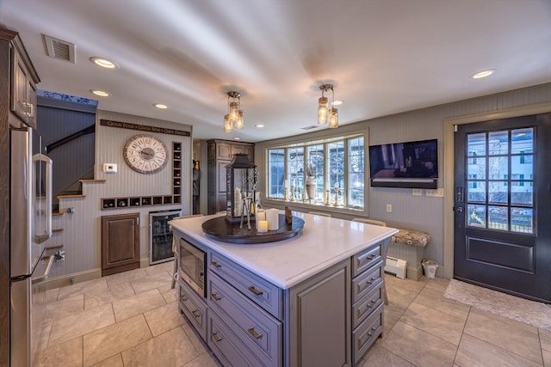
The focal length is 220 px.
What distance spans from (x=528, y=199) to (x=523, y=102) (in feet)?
3.56

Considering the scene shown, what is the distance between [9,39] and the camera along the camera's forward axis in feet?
4.56

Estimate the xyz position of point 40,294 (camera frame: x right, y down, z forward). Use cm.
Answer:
(-196, 93, 183)

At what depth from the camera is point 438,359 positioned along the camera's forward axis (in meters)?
1.71

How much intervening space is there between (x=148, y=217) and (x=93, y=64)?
2.39 metres

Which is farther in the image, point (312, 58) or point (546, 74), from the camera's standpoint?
point (546, 74)

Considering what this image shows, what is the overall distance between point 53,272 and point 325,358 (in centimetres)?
353

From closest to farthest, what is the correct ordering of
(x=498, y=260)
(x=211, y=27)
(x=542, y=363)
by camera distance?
(x=211, y=27)
(x=542, y=363)
(x=498, y=260)

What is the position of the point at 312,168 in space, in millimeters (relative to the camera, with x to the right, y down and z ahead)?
(810, -316, 4730)

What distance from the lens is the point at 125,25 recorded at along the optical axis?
1337 mm

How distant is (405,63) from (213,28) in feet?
5.03

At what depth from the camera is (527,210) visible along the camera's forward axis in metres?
2.46

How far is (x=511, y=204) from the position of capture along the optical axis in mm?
2551

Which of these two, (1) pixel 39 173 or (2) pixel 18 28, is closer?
(2) pixel 18 28

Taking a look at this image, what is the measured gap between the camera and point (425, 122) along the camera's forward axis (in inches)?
121

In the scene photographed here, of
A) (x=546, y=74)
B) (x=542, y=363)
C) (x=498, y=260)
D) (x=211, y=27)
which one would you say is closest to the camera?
(x=211, y=27)

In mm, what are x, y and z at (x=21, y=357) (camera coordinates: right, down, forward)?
(-1658, 1143, 1431)

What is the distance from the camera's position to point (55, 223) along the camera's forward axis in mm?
2836

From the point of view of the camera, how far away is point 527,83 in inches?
89.5

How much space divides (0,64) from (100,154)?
1.97 meters

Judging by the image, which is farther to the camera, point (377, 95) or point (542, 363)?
point (377, 95)

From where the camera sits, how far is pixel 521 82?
2250mm

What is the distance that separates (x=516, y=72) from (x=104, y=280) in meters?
5.27
